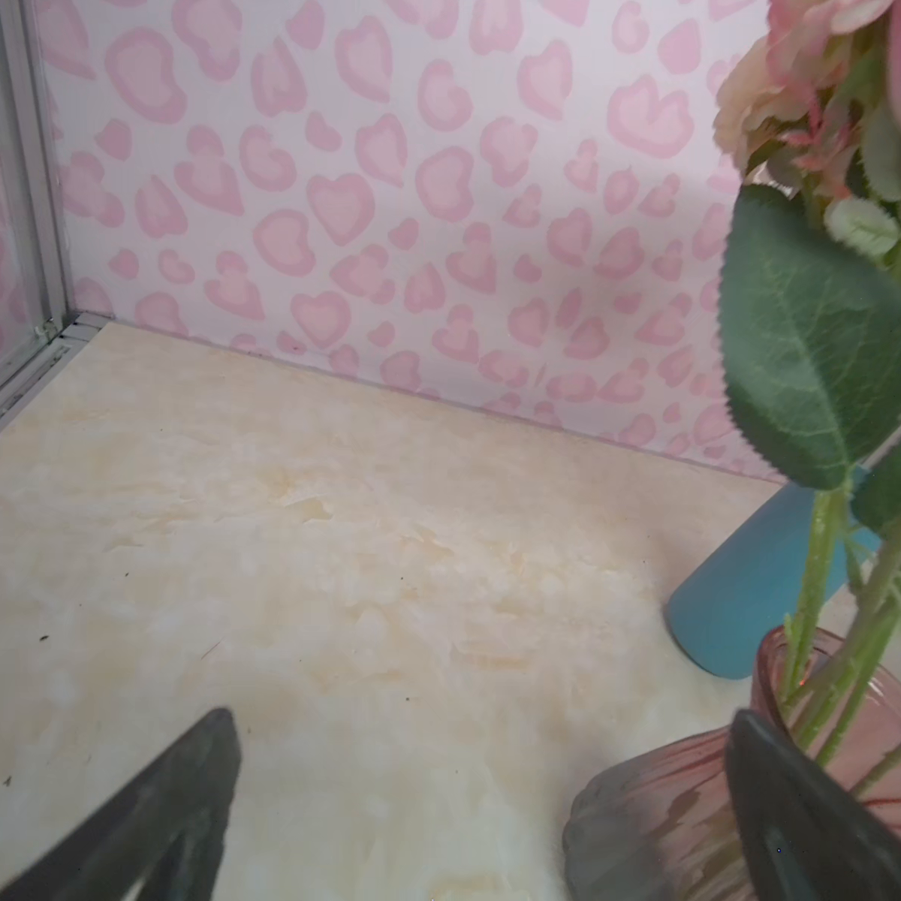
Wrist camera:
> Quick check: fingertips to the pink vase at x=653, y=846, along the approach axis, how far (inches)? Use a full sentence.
For the fingertips to be even with the pink vase at x=653, y=846, the arm must advance 3.6 inches.
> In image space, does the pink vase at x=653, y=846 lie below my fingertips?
Yes.
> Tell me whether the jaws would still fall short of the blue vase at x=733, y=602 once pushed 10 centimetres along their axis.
Yes
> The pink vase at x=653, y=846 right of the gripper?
Yes
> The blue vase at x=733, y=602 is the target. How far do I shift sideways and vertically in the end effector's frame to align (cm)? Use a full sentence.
Aligning the claw with the blue vase at x=733, y=602 in gripper coordinates takes 23.8 centimetres to the right and 23.3 centimetres down.
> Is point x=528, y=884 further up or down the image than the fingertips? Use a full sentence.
Point x=528, y=884 is further down in the image.
